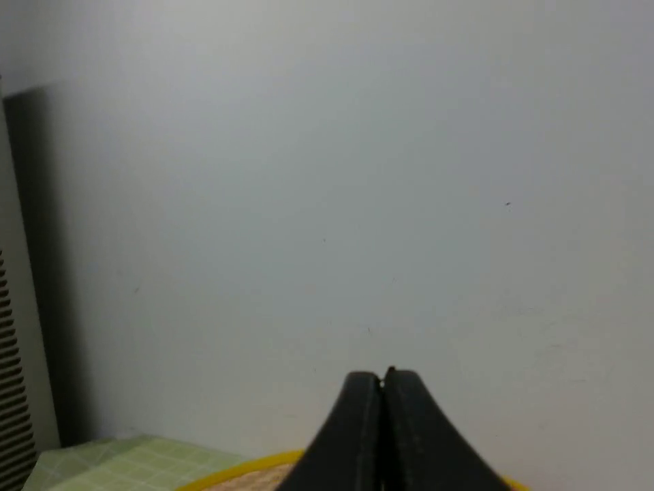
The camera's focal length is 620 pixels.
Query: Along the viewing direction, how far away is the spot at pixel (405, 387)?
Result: 0.107 meters
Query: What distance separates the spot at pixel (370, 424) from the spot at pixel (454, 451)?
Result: 0.015 meters
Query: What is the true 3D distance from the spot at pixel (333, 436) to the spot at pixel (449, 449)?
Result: 0.017 meters
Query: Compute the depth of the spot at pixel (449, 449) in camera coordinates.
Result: 0.084 meters
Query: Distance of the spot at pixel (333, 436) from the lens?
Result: 0.090 meters
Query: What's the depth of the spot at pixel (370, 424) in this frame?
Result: 0.093 meters
